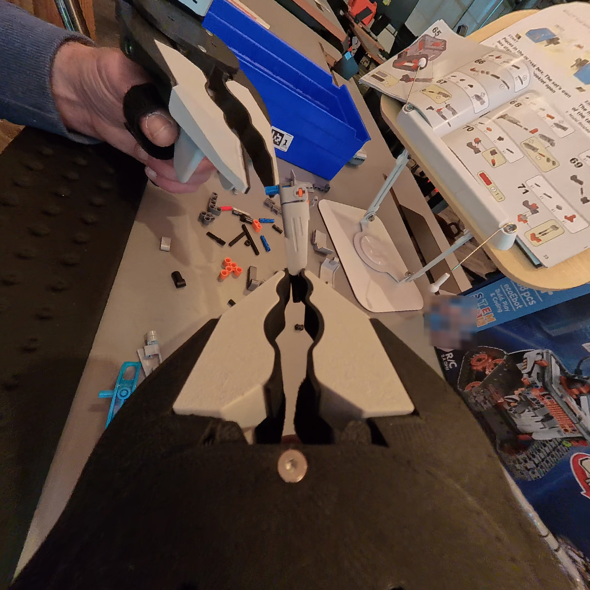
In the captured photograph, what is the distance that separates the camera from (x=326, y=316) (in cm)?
9.6

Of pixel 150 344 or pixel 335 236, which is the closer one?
pixel 150 344

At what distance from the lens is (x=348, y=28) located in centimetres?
394.3

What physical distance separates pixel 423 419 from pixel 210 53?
248 millimetres

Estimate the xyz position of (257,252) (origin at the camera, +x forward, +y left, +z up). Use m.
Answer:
(0.305, 0.046, 0.052)

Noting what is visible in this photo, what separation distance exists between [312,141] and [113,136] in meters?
0.31

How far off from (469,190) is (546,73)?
7.36 inches

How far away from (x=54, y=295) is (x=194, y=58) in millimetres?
188

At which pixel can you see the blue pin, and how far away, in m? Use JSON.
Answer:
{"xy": [271, 189], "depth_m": 0.156}

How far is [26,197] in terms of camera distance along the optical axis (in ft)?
0.63

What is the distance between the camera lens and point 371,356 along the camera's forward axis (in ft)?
0.26

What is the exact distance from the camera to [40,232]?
0.18 metres

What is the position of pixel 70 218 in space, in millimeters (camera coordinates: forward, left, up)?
(200, 182, 62)

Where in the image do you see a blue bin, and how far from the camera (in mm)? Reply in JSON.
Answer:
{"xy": [287, 96], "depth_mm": 356}

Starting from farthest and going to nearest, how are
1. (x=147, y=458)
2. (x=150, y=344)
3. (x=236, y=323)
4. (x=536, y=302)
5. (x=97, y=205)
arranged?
(x=536, y=302) → (x=97, y=205) → (x=150, y=344) → (x=236, y=323) → (x=147, y=458)

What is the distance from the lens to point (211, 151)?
140 millimetres

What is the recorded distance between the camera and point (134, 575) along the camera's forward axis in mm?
37

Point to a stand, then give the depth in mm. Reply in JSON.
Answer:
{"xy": [458, 165], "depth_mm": 274}

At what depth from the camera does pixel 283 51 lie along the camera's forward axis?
0.47 meters

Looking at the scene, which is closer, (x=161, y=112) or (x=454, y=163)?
(x=161, y=112)

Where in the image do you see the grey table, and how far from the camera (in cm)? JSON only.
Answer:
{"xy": [143, 303], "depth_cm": 21.5}
